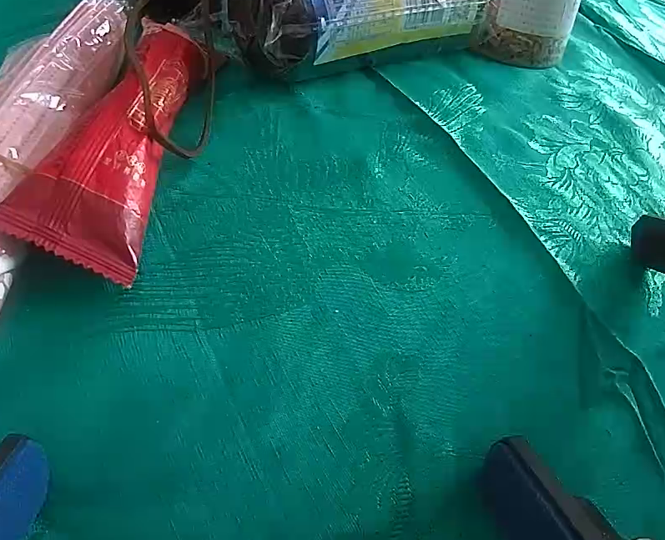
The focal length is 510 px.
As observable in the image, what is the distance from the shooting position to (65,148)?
13.2 cm

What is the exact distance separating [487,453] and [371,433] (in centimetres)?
2.9

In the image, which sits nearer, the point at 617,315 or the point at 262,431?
the point at 262,431

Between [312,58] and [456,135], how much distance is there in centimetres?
6.3

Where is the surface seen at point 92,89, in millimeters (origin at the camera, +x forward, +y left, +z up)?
(164, 85, 67)

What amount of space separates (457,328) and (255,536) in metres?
0.07

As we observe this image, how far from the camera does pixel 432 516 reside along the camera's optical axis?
0.10m

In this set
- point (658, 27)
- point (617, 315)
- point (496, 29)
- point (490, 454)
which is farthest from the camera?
point (658, 27)

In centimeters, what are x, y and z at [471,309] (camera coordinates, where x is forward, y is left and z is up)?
(14.1, -3.9, -1.1)

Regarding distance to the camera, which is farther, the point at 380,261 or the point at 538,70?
the point at 538,70

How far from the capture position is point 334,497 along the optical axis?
0.343 feet

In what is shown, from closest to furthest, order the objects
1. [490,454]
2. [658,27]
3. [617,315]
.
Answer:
[490,454] → [617,315] → [658,27]

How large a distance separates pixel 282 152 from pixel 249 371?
85mm

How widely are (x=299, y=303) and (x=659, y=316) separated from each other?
0.12 meters

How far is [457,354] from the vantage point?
132 mm

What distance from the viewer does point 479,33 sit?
0.734ft

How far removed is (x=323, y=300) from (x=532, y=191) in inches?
3.68

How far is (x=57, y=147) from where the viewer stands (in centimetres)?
13.3

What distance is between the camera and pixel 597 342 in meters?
0.14

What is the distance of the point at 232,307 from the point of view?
0.437 ft

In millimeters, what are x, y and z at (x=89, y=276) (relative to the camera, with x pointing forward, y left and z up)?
(133, 68, -1)

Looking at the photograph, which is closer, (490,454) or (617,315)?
(490,454)

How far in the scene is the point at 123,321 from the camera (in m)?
0.13
